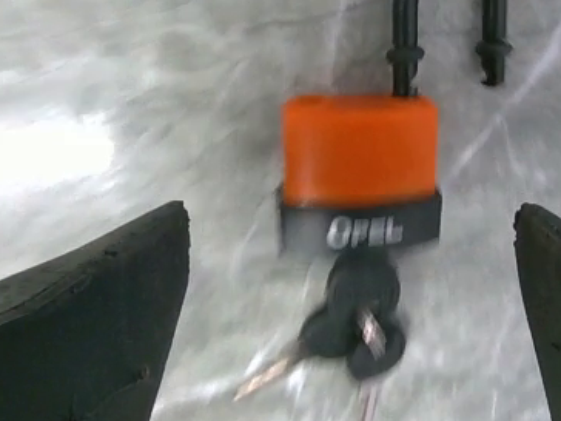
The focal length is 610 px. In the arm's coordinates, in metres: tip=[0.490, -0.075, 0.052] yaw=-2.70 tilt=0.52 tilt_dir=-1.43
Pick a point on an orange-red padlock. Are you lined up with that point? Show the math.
Orange-red padlock: pixel (358, 187)
Spot straight below the gripper: (343, 192)
Error right in the picture ≈ 0.004 m
Error up in the picture ≈ 0.001 m
Picture right, in the arm's axes = (cos(yaw), sin(yaw)) = (cos(-2.70), sin(-2.70)) = (-0.904, -0.427)
Picture up, in the arm's axes = (-sin(yaw), cos(yaw)) = (0.427, -0.904)
Move = error right × picture right + error up × picture up = 0.004 × (-0.904, -0.427) + 0.001 × (0.427, -0.904) = (-0.003, -0.003) m
Goal = tip + move = (0.490, -0.075) + (-0.003, -0.003) = (0.487, -0.078) m
Length of the move = √((-0.003)² + (-0.003)²) = 0.004 m
Lined up (within 0.02 m)? 0.004 < 0.02, so yes
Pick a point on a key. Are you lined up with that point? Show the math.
Key: pixel (324, 336)
Spot straight below the gripper: (343, 192)
Error right in the picture ≈ -0.006 m
Error up in the picture ≈ -0.064 m
Picture right, in the arm's axes = (cos(yaw), sin(yaw)) = (cos(-2.70), sin(-2.70)) = (-0.904, -0.427)
Picture up, in the arm's axes = (-sin(yaw), cos(yaw)) = (0.427, -0.904)
Move = error right × picture right + error up × picture up = -0.006 × (-0.904, -0.427) + (-0.064) × (0.427, -0.904) = (-0.022, 0.060) m
Goal = tip + move = (0.490, -0.075) + (-0.022, 0.060) = (0.468, -0.015) m
Length of the move = √((-0.022)² + 0.060²) = 0.064 m
Lined up (within 0.02 m)? 0.064 ≥ 0.02, so no
